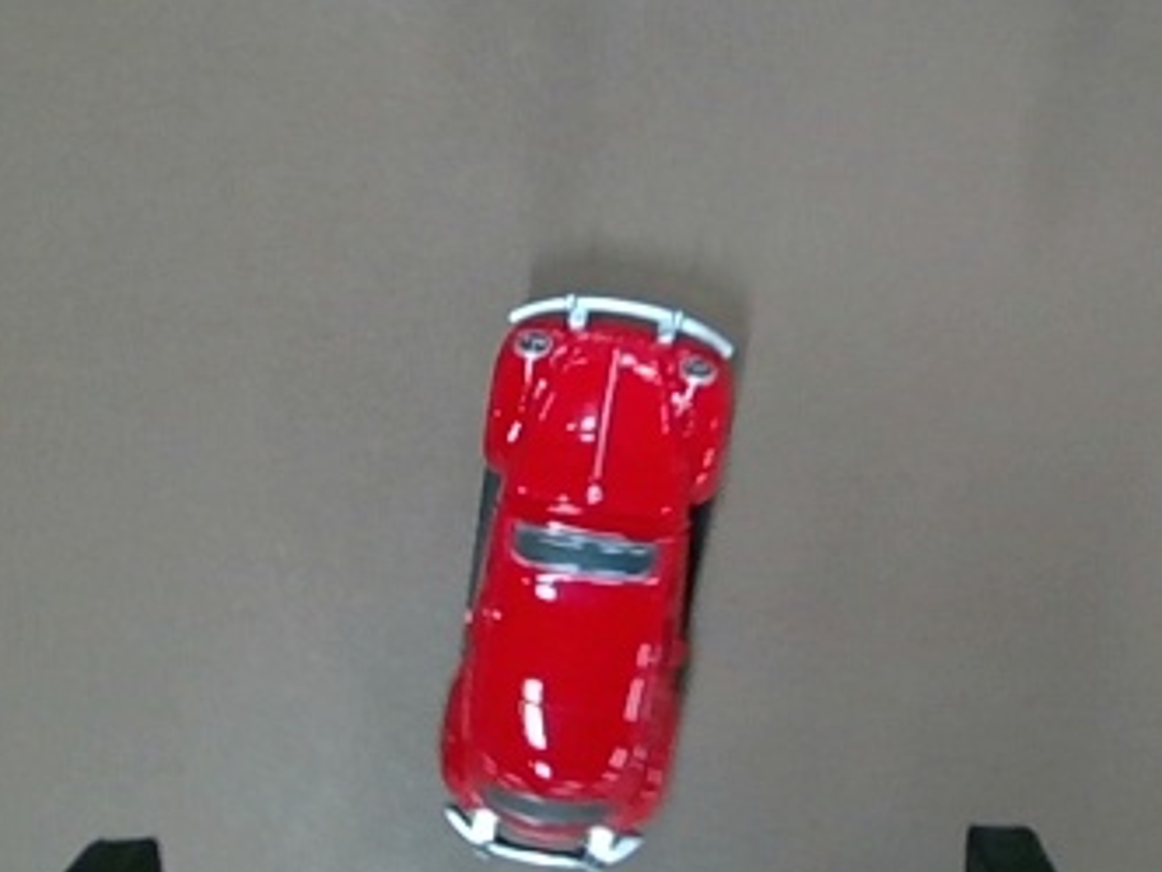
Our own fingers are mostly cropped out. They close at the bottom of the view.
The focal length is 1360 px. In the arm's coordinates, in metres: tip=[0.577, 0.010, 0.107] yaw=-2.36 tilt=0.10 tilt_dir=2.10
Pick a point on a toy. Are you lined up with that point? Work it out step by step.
Toy: at (586, 579)
Spot straight below the gripper: (613, 606)
Gap right in the image: about -0.004 m
Gap up in the image: about 0.006 m
Image right, in the arm's axes = (cos(yaw), sin(yaw)) = (cos(-2.36), sin(-2.36)) = (-0.710, -0.704)
Image up, in the arm's axes = (-sin(yaw), cos(yaw)) = (0.704, -0.710)
Move = gap right * image right + gap up * image up = -0.004 * (-0.710, -0.704) + 0.006 * (0.704, -0.710) = (0.007, -0.001) m
Goal = tip + move = (0.577, 0.010) + (0.007, -0.001) = (0.584, 0.009) m
Distance to move = sqrt(0.007^2 + (-0.001)^2) = 0.007 m
Lined up (within 0.02 m)? 0.007 < 0.02, so yes
